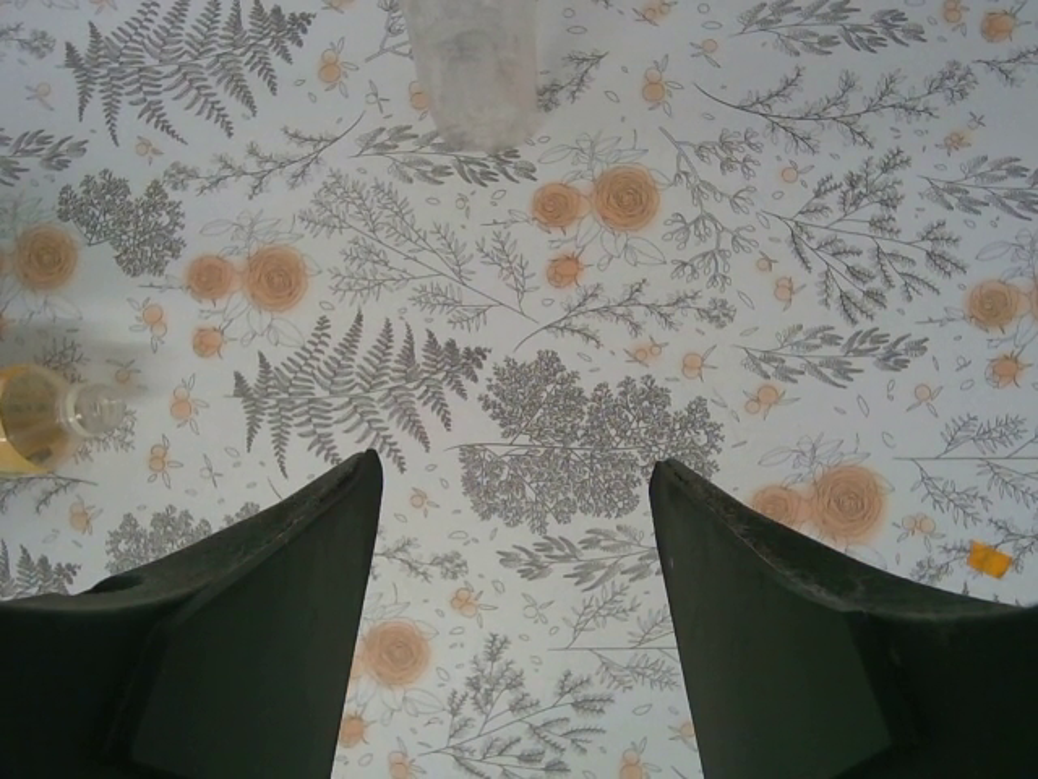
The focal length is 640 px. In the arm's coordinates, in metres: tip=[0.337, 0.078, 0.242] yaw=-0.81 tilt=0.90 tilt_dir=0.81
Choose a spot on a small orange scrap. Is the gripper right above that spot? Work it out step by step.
Small orange scrap: pixel (990, 560)
Where the gripper would land: (543, 430)
Gap right in the picture ≈ 0.259 m
Gap up in the picture ≈ -0.074 m
Picture right, in the arm's axes = (cos(yaw), sin(yaw)) = (cos(-0.81), sin(-0.81)) = (0.689, -0.724)
Picture up, in the arm's axes = (-sin(yaw), cos(yaw)) = (0.724, 0.689)
Move = gap right × picture right + gap up × picture up = 0.259 × (0.689, -0.724) + (-0.074) × (0.724, 0.689) = (0.125, -0.239) m
Target = tip + move = (0.337, 0.078) + (0.125, -0.239) = (0.462, -0.161) m
Distance to move = √(0.125² + (-0.239)²) = 0.270 m
Lined up (within 0.02 m)? 0.270 ≥ 0.02, so no
